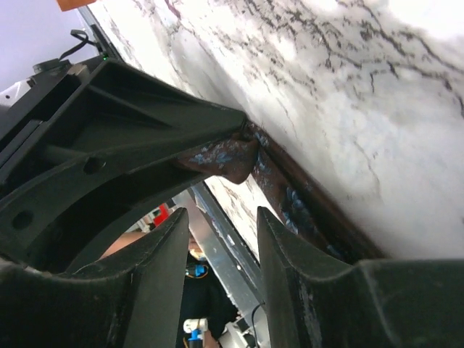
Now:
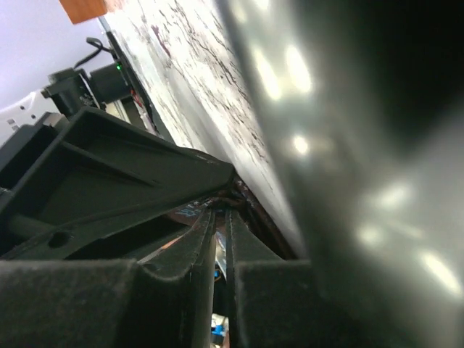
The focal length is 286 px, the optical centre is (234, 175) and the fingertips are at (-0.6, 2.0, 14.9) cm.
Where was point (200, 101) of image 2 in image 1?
[212, 53]
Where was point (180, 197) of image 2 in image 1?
[199, 134]
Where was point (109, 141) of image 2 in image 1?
[128, 91]
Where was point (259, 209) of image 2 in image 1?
[273, 144]
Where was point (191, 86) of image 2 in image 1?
[203, 41]
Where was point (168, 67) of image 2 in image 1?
[175, 32]
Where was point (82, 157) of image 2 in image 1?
[106, 101]
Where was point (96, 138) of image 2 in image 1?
[115, 89]
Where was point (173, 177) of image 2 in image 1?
[191, 119]
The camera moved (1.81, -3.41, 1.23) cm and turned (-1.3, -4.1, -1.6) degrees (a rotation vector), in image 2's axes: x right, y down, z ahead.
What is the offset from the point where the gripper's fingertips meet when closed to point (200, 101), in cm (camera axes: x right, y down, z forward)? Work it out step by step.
Same point in image 1: (212, 53)
Lens distortion: small
Corrected for the turn = (212, 53) rotated by (1.3, 4.1, 1.6) degrees = (236, 45)
Disparity in y = 45 − 101 = -56 px
Pixels from centre = 45 − 175 = -130 px
Depth = (focal length × move down − pixels from centre × move ahead) ÷ disparity = (286 × (-3.41) − (-130) × 1.23) ÷ (-56) = (-975.26 − (-159.9)) ÷ (-56) = -815.36 ÷ (-56) = 14.6 cm
Right of the camera = (x − centre x) × depth ÷ focal length = (200 − 234) × 14.6 ÷ 286 = -1.7 cm
Down from the camera = (y − centre y) × depth ÷ focal length = (101 − 175) × 14.6 ÷ 286 = -3.8 cm
Offset = (right, down, depth) − fingertips = (-1.7, -3.8, 14.6) − (-0.6, 2.0, 14.9) = (-1.1, -5.8, -0.3) cm
Between the fingers? no
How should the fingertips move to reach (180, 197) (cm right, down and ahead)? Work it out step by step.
Same point in image 1: (199, 134)
Lens distortion: small
Corrected for the turn = (199, 134) rotated by (1.3, 4.1, 1.6) degrees = (221, 127)
Disparity in y = 127 − 197 = -70 px
Pixels from centre = 127 − 175 = -48 px
Depth = (focal length × move down − pixels from centre × move ahead) ÷ disparity = (286 × (-3.41) − (-48) × 1.23) ÷ (-70) = (-975.26 − (-59.04)) ÷ (-70) = -916.22 ÷ (-70) = 13.1 cm
Right of the camera = (x − centre x) × depth ÷ focal length = (180 − 234) × 13.1 ÷ 286 = -2.5 cm
Down from the camera = (y − centre y) × depth ÷ focal length = (197 − 175) × 13.1 ÷ 286 = 1.0 cm
Offset = (right, down, depth) − fingertips = (-2.5, 1.0, 13.1) − (-0.6, 2.0, 14.9) = (-1.9, -1.0, -1.8) cm
Between the fingers? no
